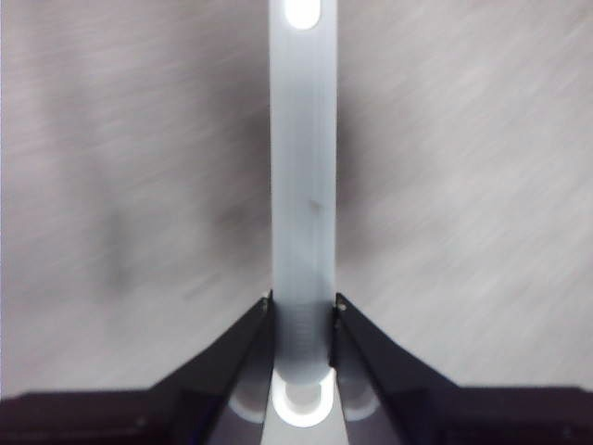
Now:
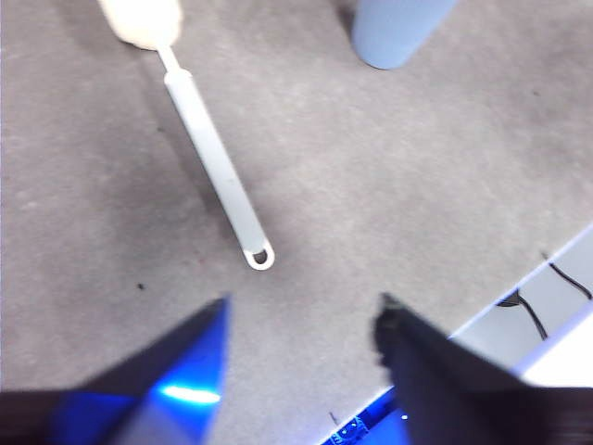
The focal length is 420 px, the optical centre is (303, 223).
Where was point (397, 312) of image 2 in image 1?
on the gripper
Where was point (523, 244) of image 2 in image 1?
out of view
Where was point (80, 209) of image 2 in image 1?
[164, 168]
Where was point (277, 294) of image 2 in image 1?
hidden
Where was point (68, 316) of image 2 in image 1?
[118, 295]
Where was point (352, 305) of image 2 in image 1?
hidden
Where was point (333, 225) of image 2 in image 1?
[468, 276]
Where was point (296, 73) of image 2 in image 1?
[479, 53]
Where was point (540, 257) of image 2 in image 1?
out of view
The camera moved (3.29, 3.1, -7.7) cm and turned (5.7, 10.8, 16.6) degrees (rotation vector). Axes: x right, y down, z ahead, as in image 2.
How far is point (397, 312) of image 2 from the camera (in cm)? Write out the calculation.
Match in image 1: it moves with the camera, so can't triangulate
Estimated depth ≈ 11.5 cm
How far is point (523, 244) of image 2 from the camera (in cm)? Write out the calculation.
Match in image 1: out of view, so can't triangulate
Estimated depth ≈ 35.1 cm
